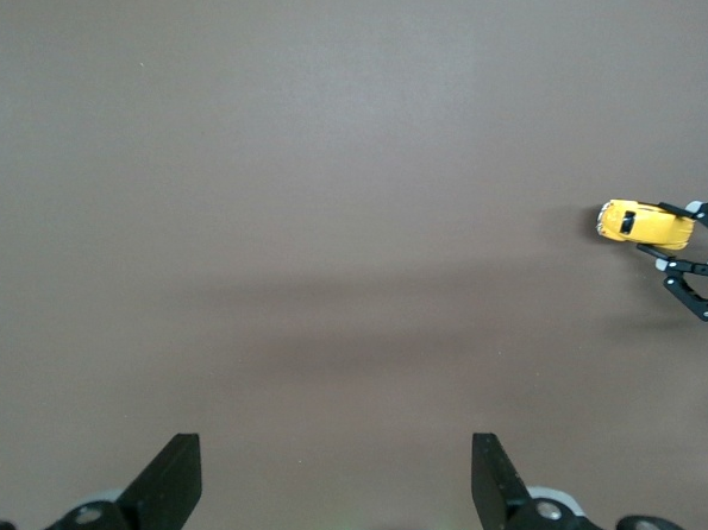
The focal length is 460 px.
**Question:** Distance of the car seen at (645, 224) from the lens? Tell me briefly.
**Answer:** Approximately 51.3 centimeters.

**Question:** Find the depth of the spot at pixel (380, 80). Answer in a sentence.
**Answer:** It's roughly 53.1 centimeters from the lens.

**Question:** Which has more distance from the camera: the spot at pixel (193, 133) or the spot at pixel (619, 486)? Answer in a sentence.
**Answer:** The spot at pixel (619, 486) lies farther out.

